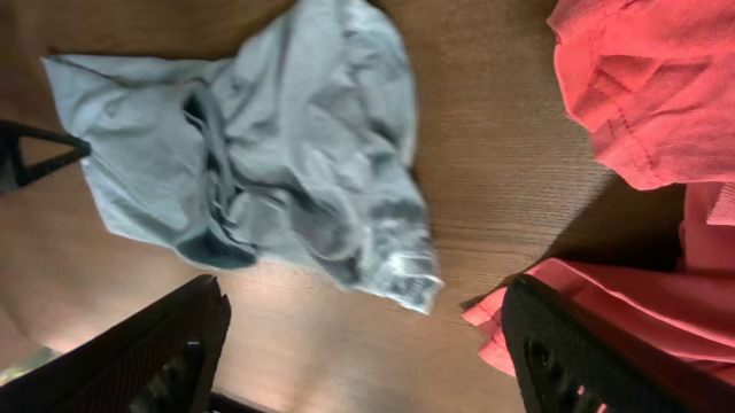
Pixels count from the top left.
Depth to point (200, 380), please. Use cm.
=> 9 cm
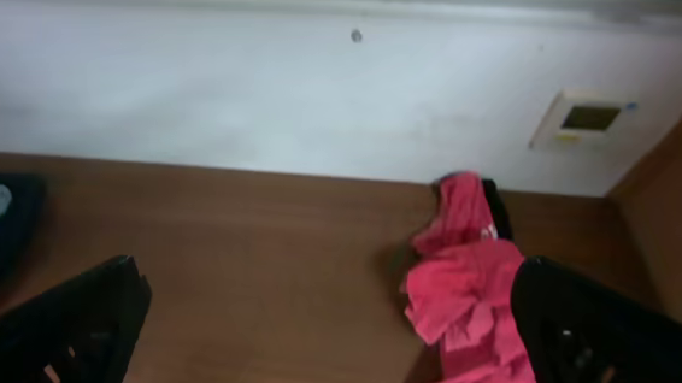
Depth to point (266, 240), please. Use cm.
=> 75 cm
